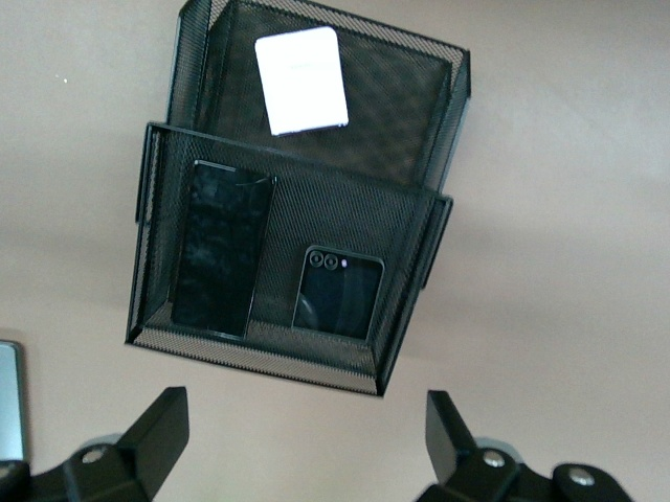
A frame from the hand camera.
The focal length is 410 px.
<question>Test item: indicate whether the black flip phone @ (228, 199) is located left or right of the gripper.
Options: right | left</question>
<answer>left</answer>
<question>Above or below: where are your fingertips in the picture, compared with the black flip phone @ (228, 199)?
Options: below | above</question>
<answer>below</answer>
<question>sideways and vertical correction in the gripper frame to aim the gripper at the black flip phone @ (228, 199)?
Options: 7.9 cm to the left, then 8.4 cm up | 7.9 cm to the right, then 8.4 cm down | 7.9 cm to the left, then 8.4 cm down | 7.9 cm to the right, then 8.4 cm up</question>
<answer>7.9 cm to the left, then 8.4 cm up</answer>
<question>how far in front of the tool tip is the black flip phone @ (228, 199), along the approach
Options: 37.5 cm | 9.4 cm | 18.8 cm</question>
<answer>18.8 cm</answer>
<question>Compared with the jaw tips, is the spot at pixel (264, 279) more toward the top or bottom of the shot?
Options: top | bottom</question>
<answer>top</answer>
